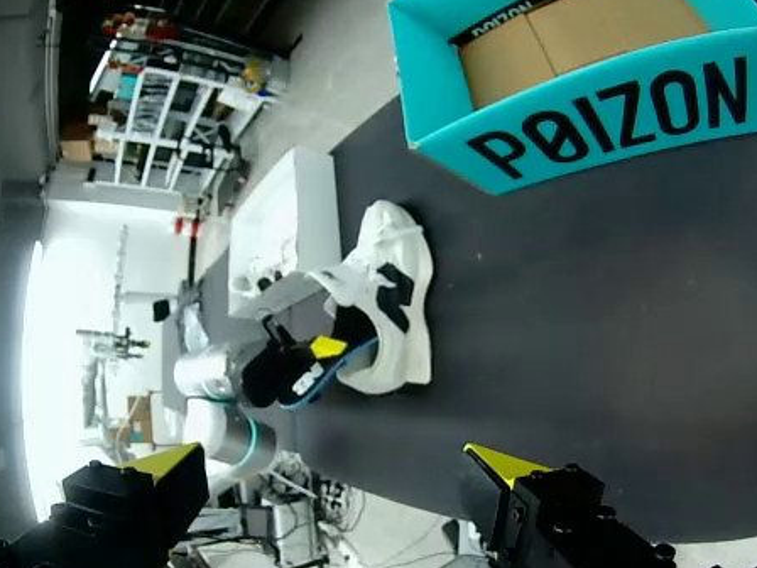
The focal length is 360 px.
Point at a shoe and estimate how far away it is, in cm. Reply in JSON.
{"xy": [384, 279], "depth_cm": 46.8}
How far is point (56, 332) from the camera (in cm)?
358.3
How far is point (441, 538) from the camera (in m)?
1.300
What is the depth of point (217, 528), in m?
1.907
